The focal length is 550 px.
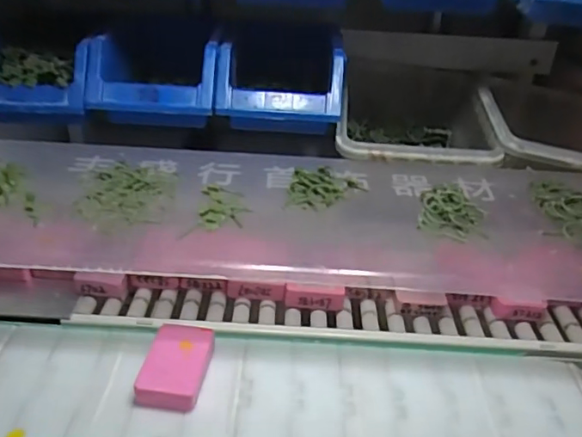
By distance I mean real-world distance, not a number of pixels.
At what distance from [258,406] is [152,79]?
0.40 meters

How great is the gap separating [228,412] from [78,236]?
0.17 m

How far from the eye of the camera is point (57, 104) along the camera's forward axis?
1.747 feet

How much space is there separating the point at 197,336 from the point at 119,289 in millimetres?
101

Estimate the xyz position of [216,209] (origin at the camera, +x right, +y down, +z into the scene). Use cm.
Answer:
(-5.9, -0.7, 43.2)

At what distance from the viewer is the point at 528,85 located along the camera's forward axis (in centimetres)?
68.4

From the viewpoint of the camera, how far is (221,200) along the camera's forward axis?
44.4 cm

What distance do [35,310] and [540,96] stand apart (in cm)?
62.2

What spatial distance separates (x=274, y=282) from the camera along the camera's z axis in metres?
0.50

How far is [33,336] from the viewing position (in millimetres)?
445

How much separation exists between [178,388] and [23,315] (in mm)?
181

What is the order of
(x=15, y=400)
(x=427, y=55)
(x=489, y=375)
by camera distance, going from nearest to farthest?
(x=15, y=400) < (x=489, y=375) < (x=427, y=55)

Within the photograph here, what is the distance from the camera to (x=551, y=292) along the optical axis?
1.721ft

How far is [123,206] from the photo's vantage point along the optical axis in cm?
43.7

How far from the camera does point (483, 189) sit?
1.628 feet

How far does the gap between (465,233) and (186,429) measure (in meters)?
0.26

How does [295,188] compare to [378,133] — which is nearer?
[295,188]

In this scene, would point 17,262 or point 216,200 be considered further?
point 216,200

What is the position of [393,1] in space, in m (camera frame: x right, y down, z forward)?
(0.118, -0.250, 0.629)

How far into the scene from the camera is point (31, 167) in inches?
19.16

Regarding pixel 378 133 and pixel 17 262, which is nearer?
pixel 17 262

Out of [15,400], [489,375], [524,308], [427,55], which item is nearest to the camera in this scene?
[15,400]

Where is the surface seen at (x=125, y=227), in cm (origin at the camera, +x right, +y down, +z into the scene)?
(-12.7, 0.7, 41.9)
